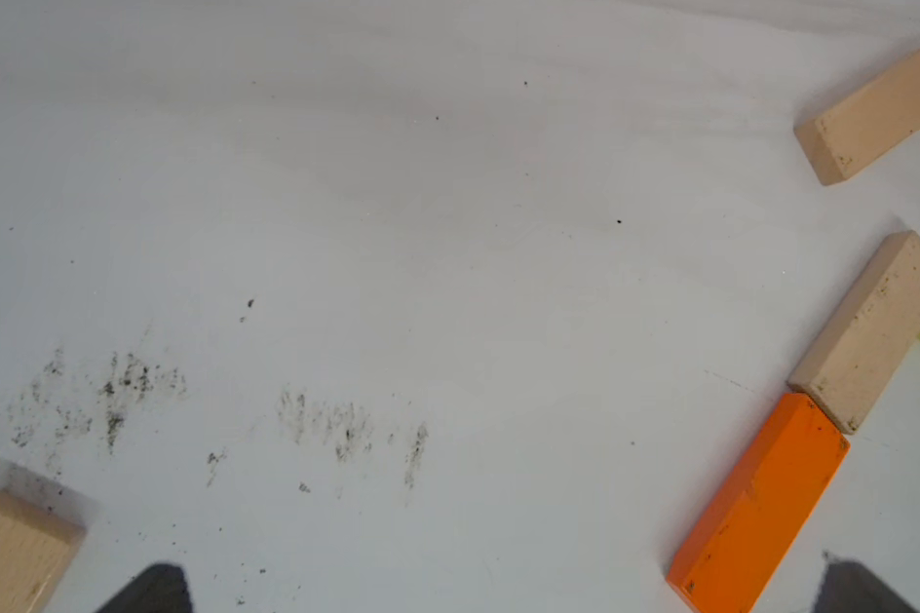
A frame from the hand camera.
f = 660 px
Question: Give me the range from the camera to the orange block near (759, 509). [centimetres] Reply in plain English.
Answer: In this image, the depth of the orange block near (759, 509) is roughly 25.1 cm.

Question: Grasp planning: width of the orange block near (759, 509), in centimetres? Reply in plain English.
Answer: The orange block near (759, 509) is approximately 3.4 cm in width.

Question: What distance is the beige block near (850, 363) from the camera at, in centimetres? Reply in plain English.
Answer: In this image, the depth of the beige block near (850, 363) is roughly 27.1 cm.

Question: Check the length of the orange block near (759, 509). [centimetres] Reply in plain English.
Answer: Measured end to end, the orange block near (759, 509) is approximately 8.8 cm.

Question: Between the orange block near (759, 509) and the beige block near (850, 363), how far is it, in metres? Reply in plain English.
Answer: Straight-line distance, the beige block near (850, 363) to the orange block near (759, 509): 0.069 m.

